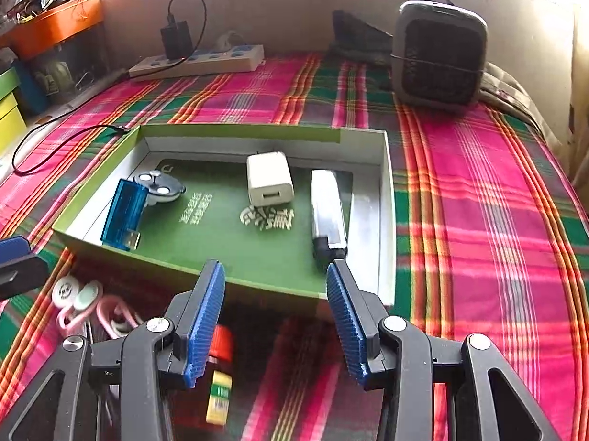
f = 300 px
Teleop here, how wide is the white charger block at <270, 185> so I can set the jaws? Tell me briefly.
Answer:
Something like 3.2 cm.
